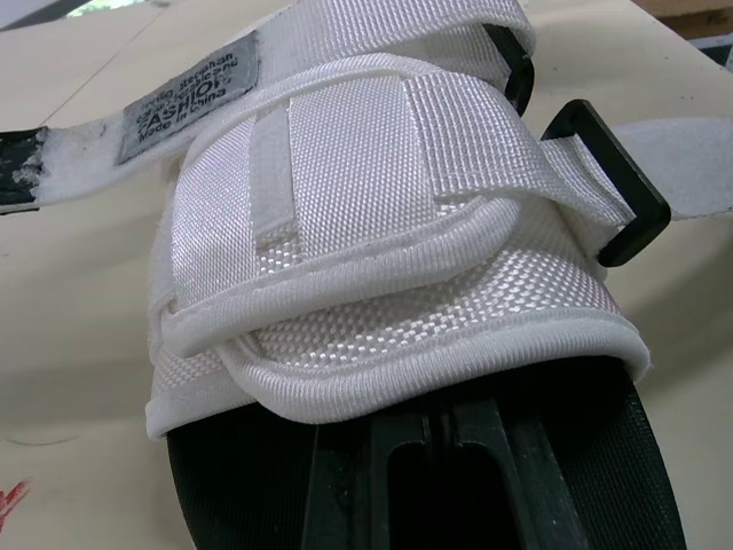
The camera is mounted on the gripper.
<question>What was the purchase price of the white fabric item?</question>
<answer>The photo does not show its price.</answer>
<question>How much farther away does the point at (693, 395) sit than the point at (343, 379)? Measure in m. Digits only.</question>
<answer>0.033</answer>
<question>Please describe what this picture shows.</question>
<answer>The picture shows a white woven fabric item with padded edges, straps and black buckles on a pale surface, with a dark gripper in the foreground.</answer>
